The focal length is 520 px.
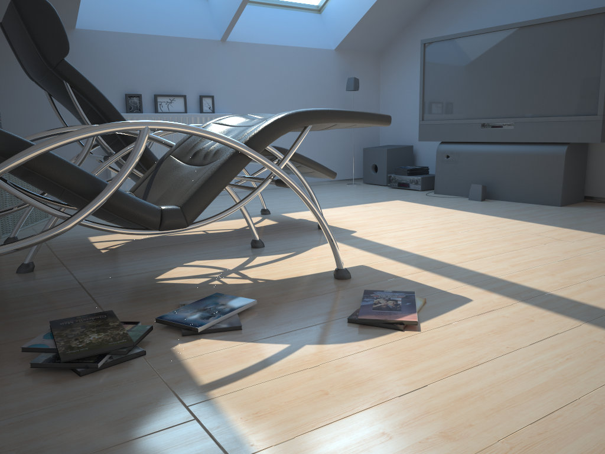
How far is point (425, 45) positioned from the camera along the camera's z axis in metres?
4.95

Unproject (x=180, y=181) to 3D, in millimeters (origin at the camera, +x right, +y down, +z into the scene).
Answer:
(-501, -188, 2151)

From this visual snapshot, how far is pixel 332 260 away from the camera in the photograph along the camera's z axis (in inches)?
101

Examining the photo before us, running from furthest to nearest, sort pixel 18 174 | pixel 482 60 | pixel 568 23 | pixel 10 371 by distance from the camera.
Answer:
pixel 482 60, pixel 568 23, pixel 18 174, pixel 10 371

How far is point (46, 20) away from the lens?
2.38 meters

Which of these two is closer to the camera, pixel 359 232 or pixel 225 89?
pixel 359 232

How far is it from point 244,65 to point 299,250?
3.11 metres

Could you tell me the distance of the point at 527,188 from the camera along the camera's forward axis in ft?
14.0

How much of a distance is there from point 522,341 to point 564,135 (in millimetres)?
3010

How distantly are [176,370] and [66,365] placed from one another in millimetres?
293

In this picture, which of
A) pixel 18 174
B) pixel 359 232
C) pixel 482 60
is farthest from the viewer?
pixel 482 60

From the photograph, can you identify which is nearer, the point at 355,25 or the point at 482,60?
the point at 482,60

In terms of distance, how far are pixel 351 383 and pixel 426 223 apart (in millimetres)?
2315

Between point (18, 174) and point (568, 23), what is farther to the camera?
point (568, 23)

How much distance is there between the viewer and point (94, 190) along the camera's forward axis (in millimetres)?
1692

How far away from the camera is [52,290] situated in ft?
7.07

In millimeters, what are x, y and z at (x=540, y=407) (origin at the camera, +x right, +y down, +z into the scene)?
(542, 410, 1195)

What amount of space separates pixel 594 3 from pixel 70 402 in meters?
4.63

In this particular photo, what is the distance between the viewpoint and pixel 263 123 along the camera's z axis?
2020 millimetres

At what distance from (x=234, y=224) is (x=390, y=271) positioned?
151cm

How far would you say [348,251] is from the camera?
2.74m

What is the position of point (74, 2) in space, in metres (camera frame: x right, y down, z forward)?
(-1.79, -1.77, 4.13)

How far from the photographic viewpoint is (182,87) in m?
4.98
